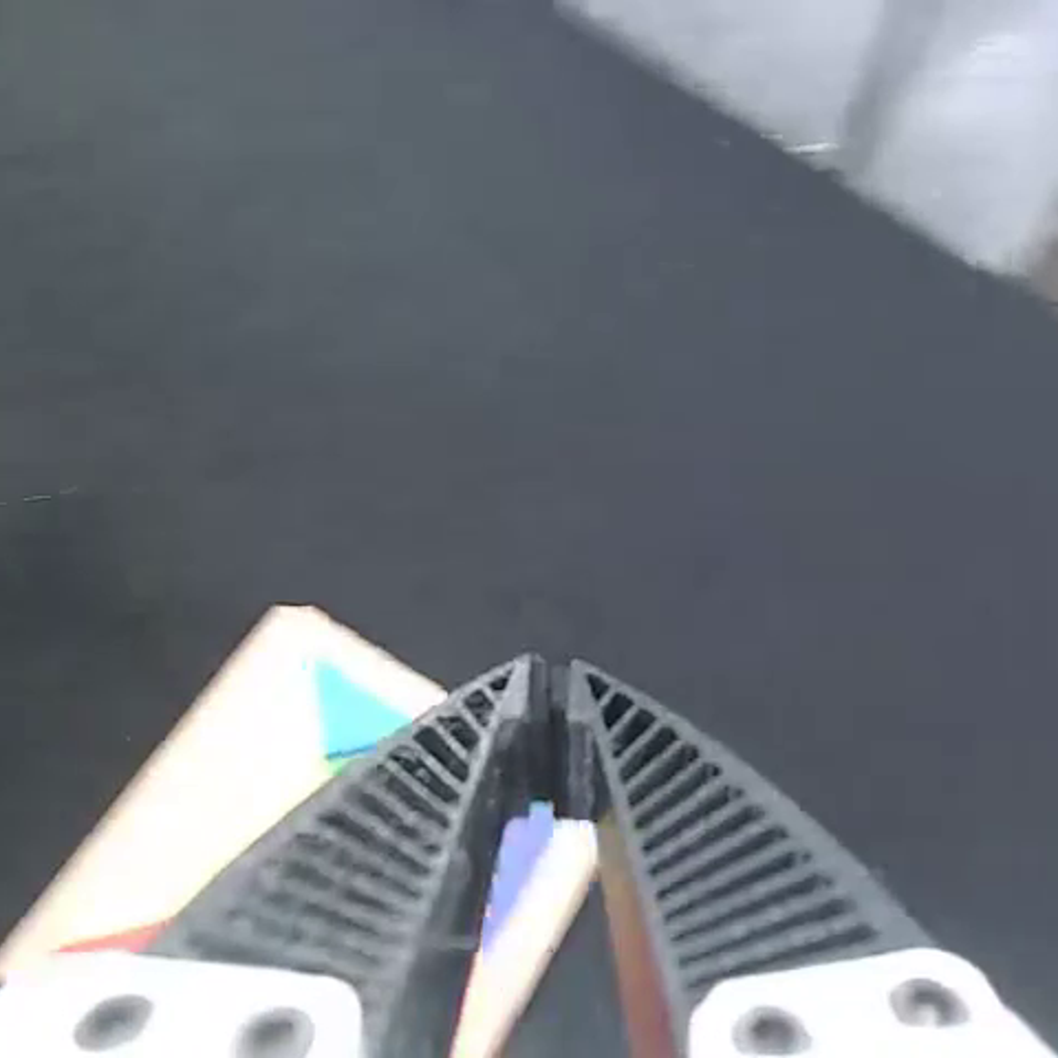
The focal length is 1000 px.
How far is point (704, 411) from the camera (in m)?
0.370
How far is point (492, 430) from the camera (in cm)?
35.0
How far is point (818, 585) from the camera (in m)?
0.353
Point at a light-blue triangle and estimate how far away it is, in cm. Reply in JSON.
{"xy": [355, 717], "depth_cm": 30.3}
